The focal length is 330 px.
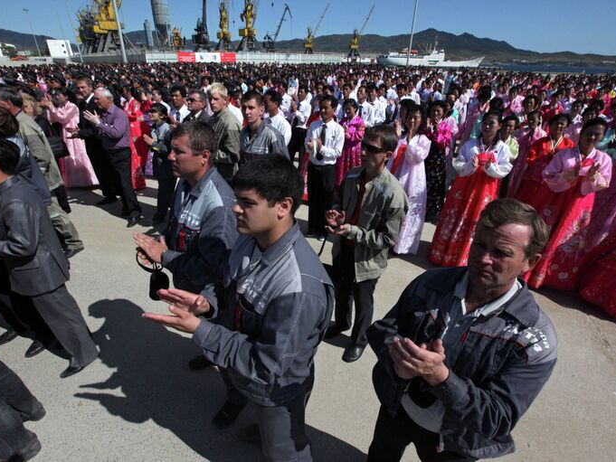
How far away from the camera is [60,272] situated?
2476 millimetres

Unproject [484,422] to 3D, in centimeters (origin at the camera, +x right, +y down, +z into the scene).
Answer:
(63, 69, 123)

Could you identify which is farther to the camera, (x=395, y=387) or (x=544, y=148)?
(x=544, y=148)

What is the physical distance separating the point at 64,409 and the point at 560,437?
3620 millimetres

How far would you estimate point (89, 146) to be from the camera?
18.4 feet

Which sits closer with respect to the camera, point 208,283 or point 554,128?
point 208,283

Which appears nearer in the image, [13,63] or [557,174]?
[557,174]

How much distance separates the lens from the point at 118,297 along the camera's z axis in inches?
145

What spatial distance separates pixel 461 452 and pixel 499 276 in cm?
79

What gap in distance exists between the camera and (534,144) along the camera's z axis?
4.92 m

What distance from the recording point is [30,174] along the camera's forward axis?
3322 millimetres

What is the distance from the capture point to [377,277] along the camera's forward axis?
2.77 metres

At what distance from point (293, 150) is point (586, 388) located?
21.9 ft

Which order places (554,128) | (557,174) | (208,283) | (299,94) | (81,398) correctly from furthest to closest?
(299,94)
(554,128)
(557,174)
(81,398)
(208,283)

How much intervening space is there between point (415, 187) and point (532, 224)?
3.45 m

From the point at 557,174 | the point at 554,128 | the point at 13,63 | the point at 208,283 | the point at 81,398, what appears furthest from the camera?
the point at 13,63

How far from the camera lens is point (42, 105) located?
5.85 m

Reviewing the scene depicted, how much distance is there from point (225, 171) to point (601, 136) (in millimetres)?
4423

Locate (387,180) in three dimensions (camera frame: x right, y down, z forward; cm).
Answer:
(60, -38, 254)

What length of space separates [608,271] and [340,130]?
3.59 meters

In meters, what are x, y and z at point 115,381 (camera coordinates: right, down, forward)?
(-1.58, 1.24, 2.68)

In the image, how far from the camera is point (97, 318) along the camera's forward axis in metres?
3.35

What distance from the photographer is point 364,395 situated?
2681 millimetres
